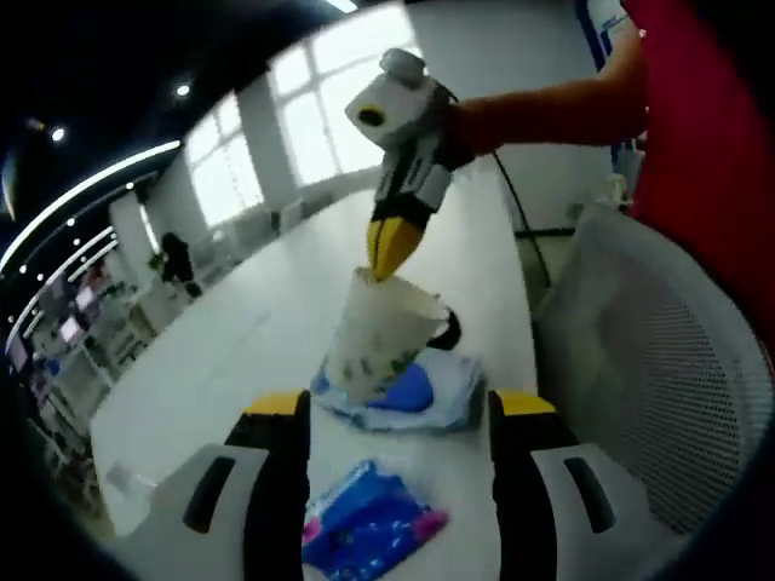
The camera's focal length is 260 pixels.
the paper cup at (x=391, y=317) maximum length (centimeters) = 9
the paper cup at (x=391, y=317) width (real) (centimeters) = 5
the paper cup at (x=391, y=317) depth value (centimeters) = 14
